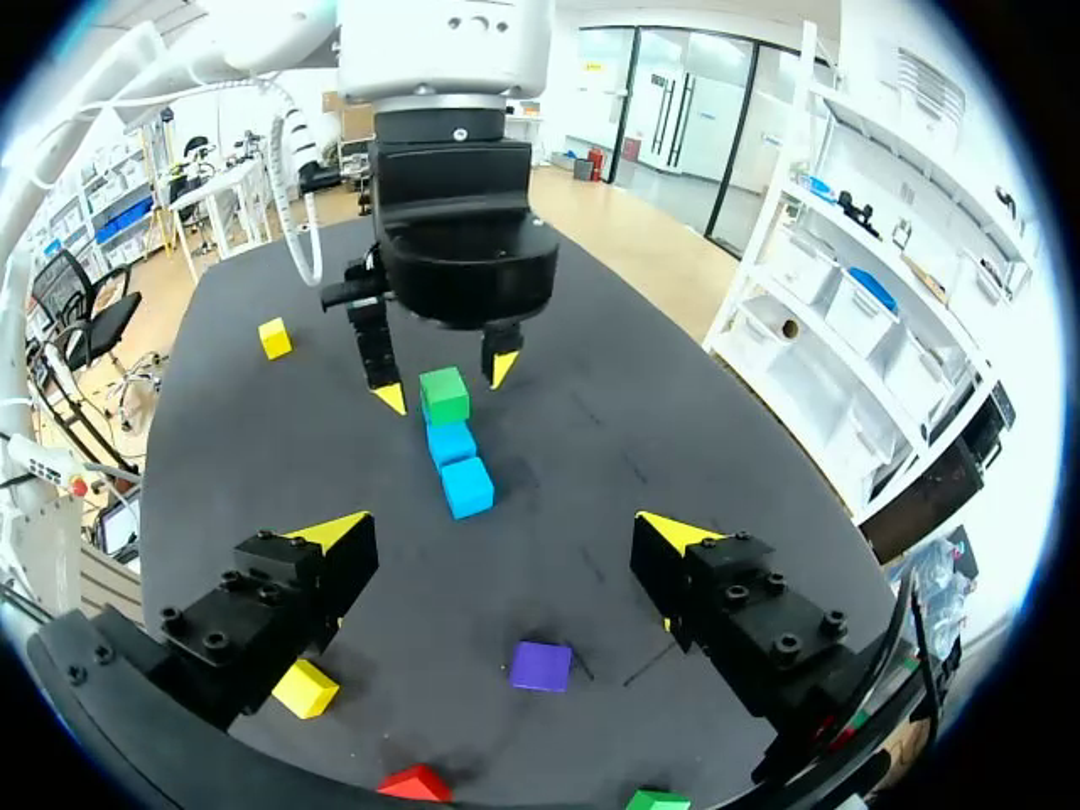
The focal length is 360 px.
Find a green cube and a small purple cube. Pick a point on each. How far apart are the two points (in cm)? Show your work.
Green cube: at (444, 395), depth ≈ 25.3 cm
Small purple cube: at (542, 665), depth ≈ 15.9 cm
Gap across the image ≈ 16.6 cm
Depth gap = 25.3 − 15.9 = 9.4 cm
Straight-line distance = √(gap across the image² + depth gap²) = √(16.6² + 9.4²) = 19.1 cm
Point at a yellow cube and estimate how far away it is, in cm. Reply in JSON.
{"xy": [272, 333], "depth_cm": 32.2}
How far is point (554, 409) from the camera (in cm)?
33.0
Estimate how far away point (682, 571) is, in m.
0.07
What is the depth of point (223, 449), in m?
0.25
